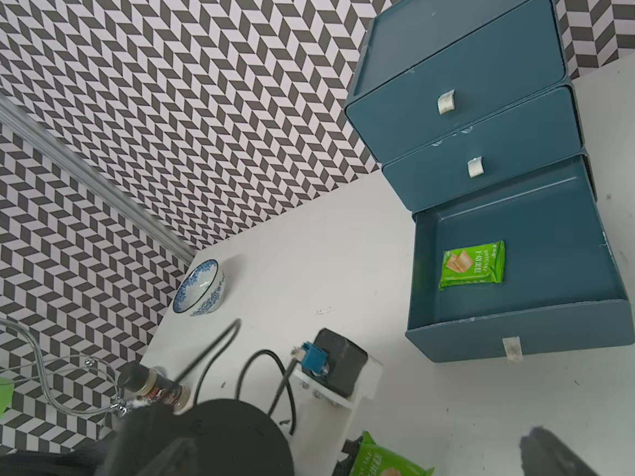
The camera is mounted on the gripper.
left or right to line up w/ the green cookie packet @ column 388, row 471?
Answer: right
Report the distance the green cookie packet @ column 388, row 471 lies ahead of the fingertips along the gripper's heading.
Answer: 119 mm
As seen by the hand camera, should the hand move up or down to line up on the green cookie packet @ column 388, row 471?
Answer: down
